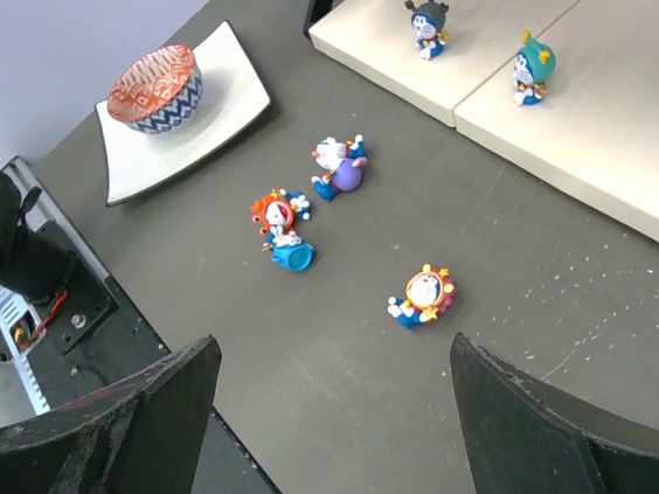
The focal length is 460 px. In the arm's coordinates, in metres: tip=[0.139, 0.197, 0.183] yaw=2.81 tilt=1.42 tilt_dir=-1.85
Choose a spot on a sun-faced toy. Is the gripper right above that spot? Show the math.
Sun-faced toy: pixel (430, 291)
Spot straight below the gripper: (432, 448)
Offset right in the picture ≈ 0.013 m
Offset up in the picture ≈ 0.097 m
Picture right, in the arm's axes = (cos(yaw), sin(yaw)) = (cos(2.81), sin(2.81)) = (-0.946, 0.326)
Picture up, in the arm's axes = (-sin(yaw), cos(yaw)) = (-0.326, -0.946)
Move = offset right × picture right + offset up × picture up = 0.013 × (-0.946, 0.326) + 0.097 × (-0.326, -0.946) = (-0.044, -0.088) m
Goal = tip + move = (0.139, 0.197) + (-0.044, -0.088) = (0.095, 0.109) m
Length of the move = √((-0.044)² + (-0.088)²) = 0.098 m
Lined up (within 0.02 m)? 0.098 ≥ 0.02, so no
